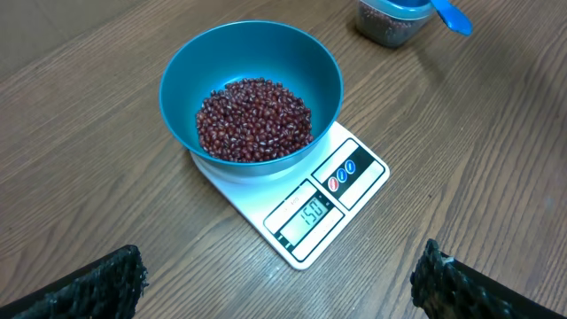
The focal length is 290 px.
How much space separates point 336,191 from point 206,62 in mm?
196

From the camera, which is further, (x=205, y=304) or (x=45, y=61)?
(x=45, y=61)

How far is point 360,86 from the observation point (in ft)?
1.30

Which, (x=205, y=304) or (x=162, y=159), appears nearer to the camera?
(x=205, y=304)

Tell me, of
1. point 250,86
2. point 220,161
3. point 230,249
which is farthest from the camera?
point 250,86

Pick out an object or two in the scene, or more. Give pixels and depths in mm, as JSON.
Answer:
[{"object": "beans", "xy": [254, 120], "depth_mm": 296}, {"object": "bowl", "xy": [191, 80], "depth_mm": 302}, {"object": "scale", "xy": [355, 173], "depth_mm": 316}]

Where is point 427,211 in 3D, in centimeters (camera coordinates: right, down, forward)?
(15.7, 5.6, 31.6)

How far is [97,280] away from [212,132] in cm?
23.1

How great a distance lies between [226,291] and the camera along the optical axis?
0.28 m

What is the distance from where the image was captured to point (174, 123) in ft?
0.84

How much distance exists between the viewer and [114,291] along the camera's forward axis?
8.1cm

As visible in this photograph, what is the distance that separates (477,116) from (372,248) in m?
0.23

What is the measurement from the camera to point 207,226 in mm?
306

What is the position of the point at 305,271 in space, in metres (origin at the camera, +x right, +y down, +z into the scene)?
(0.020, 0.111, 0.286)

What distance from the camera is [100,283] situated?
0.07 metres

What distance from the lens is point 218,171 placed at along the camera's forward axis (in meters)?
0.29

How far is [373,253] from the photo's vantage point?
0.966 ft

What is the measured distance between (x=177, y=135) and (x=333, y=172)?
0.540 ft
